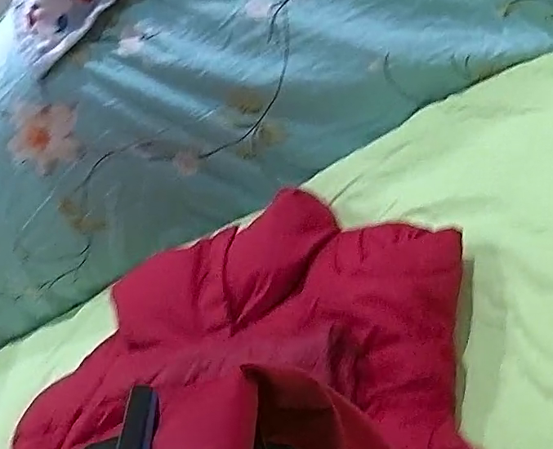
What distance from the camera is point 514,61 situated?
1.524ft

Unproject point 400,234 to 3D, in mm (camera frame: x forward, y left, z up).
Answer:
(399, -101, -7)

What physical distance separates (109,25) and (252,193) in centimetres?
25.6

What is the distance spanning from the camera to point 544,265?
0.317m

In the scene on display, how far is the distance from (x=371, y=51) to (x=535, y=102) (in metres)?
0.171

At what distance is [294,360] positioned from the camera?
32.1 cm

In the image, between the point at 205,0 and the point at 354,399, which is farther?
the point at 205,0

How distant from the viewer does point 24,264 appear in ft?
2.165

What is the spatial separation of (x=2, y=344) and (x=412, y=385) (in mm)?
772

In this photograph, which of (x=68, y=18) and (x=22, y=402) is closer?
(x=68, y=18)

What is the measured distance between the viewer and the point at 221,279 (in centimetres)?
47.9

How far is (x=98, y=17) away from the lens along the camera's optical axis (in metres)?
0.506

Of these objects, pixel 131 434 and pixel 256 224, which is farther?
pixel 256 224

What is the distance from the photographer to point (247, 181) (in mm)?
581

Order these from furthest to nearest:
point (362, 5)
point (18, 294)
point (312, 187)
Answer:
1. point (18, 294)
2. point (312, 187)
3. point (362, 5)

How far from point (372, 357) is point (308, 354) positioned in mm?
41

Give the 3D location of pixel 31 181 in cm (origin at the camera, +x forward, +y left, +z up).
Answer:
(58.5, 30.9, 6.0)

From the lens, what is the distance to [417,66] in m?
0.484

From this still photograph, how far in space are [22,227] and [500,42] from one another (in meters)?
0.632

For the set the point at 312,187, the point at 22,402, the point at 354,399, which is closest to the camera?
the point at 354,399

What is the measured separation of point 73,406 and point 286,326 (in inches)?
9.08

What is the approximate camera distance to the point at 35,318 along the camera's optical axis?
0.733 meters

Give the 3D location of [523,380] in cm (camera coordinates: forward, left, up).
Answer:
(27.7, -15.8, -9.2)
